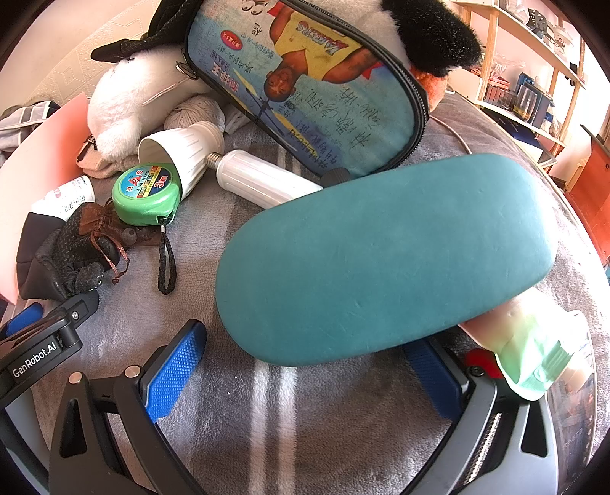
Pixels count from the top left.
Let me check the distance from the surface at x=276, y=80 to the surface at x=307, y=433. (in cm) Answer in JSON.
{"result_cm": 15.6}
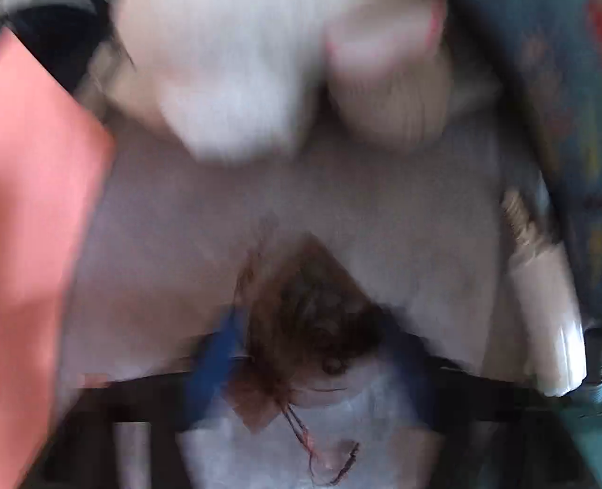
Let me check the distance from the surface at x=246, y=318 to the surface at x=393, y=150. (in cm) Answer in JSON.
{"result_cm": 9.7}
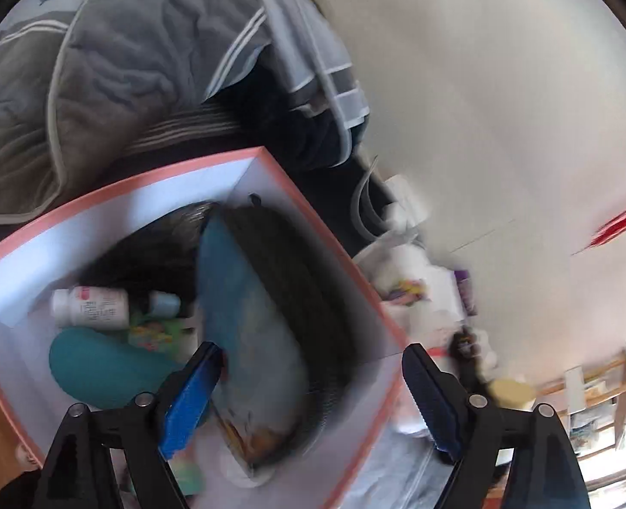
Let me check the distance from the surface at x=177, y=81 to the surface at x=246, y=153. (in cm) Answer in JSON.
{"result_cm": 20.0}
